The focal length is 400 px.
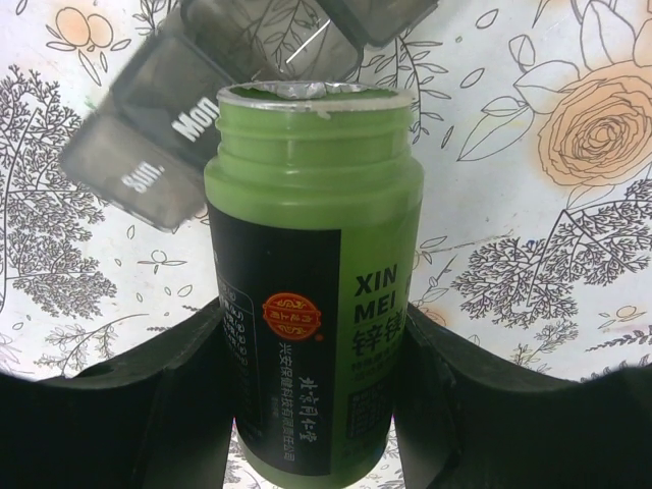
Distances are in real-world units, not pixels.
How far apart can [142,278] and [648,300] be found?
0.716ft

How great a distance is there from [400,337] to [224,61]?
0.300 feet

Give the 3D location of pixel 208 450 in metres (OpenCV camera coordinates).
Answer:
(-0.027, 0.050, 0.099)

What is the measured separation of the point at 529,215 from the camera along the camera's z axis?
0.145 meters

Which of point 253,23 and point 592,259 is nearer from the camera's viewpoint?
point 253,23

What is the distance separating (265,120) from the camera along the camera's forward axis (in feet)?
0.228

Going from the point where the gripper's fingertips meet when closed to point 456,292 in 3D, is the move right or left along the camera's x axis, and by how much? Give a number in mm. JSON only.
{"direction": "right", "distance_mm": 61}

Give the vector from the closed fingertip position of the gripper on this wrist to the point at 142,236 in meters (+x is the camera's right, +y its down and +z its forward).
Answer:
(-0.070, -0.023, 0.013)

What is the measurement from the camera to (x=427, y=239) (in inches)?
6.10

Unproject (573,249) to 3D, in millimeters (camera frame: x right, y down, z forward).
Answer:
(99, 0, 153)

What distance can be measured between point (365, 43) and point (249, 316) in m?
0.083

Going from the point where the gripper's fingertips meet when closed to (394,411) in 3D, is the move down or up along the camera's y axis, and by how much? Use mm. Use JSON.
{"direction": "down", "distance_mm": 33}

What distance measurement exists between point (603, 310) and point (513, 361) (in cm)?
4.7

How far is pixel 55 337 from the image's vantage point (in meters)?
0.207

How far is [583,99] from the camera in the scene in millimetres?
120

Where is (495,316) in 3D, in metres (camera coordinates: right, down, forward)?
(0.080, 0.031, 0.178)

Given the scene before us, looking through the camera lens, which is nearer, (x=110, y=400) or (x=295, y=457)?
(x=110, y=400)

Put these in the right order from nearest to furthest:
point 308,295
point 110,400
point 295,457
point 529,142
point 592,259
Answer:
point 110,400, point 308,295, point 295,457, point 529,142, point 592,259

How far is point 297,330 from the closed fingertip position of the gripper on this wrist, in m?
0.065

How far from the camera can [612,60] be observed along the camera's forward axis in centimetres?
11.3

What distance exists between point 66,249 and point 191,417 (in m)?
0.120

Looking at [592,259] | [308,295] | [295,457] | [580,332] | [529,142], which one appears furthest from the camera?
[580,332]

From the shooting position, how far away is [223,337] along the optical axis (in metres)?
0.109

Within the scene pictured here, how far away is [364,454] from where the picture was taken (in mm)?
108

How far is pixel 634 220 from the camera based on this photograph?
14.4 centimetres

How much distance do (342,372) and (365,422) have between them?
21 mm
